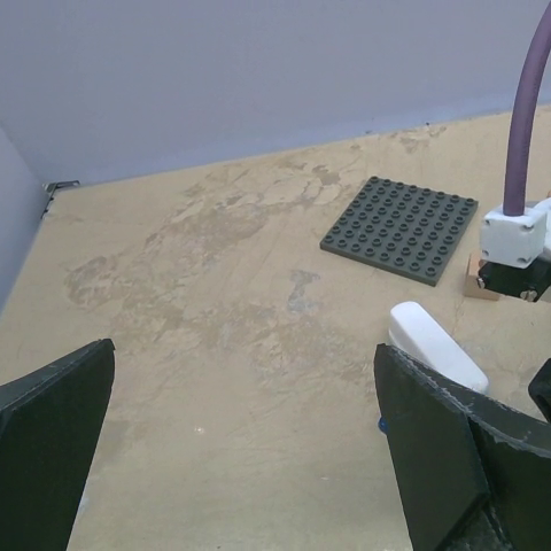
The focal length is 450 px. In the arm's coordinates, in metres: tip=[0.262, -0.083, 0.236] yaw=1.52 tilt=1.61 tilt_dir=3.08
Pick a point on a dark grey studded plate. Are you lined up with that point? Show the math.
Dark grey studded plate: at (397, 229)
Spot straight below the gripper: (316, 535)
Error right in the image ≈ 0.112 m
Error up in the image ≈ 0.284 m
Image right, in the arm's axes = (cos(yaw), sin(yaw)) = (cos(1.52), sin(1.52)) = (0.051, 0.999)
Image up, in the arm's axes = (-sin(yaw), cos(yaw)) = (-0.999, 0.051)
Move = error right * image right + error up * image up = 0.112 * (0.051, 0.999) + 0.284 * (-0.999, 0.051) = (-0.278, 0.126) m
Goal = tip + move = (0.262, -0.083) + (-0.278, 0.126) = (-0.016, 0.043) m
Distance to move = sqrt((-0.278)^2 + 0.126^2) = 0.305 m
Lined up (within 0.02 m)? 0.305 >= 0.02, so no
